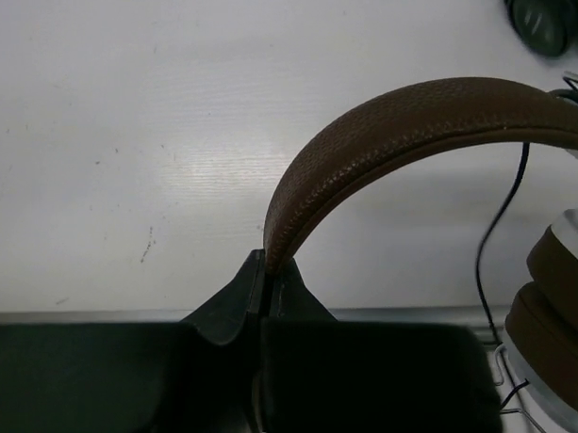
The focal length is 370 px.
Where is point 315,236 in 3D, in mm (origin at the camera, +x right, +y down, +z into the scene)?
(26, 20, 366)

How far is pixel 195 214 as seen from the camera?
1.247 feet

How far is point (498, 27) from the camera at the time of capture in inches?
13.12

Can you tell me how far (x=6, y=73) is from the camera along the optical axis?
0.397 metres

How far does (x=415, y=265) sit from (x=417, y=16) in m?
0.234

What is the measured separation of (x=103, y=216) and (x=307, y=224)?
350 millimetres

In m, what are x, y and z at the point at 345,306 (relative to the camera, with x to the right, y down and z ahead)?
(0.056, 0.089, 0.367)

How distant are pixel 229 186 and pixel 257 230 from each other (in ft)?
0.171

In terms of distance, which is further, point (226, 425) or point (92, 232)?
point (92, 232)

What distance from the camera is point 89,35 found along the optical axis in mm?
383

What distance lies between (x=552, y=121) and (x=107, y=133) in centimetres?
39.4

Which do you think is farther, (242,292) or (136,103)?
(136,103)

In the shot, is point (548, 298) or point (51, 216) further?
point (51, 216)

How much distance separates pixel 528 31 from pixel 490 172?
0.398 ft

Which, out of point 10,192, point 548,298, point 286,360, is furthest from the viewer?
point 10,192

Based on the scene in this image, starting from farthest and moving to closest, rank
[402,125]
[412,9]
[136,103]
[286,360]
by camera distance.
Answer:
[136,103], [412,9], [402,125], [286,360]

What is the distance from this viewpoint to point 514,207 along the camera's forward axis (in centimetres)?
34.1

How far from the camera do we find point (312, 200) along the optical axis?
0.105 meters

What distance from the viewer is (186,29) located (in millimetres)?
369

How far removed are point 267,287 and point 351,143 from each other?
49 mm

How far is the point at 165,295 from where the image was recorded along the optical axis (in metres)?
0.391

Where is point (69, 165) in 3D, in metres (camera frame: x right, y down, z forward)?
(-0.236, -0.055, 0.394)

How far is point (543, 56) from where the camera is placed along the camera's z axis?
330 millimetres
